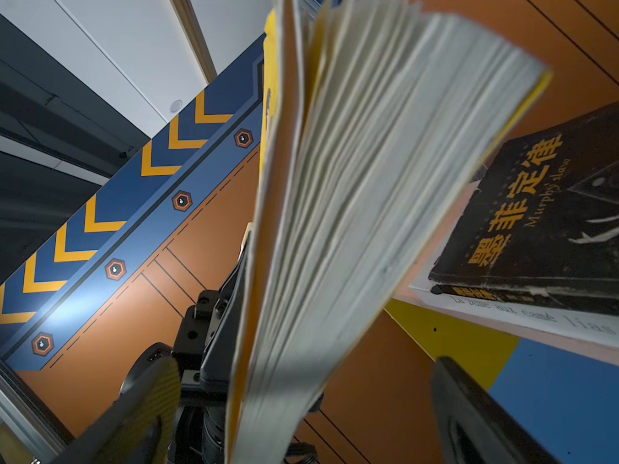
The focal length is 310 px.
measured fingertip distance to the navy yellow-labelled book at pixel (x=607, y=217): 166 mm
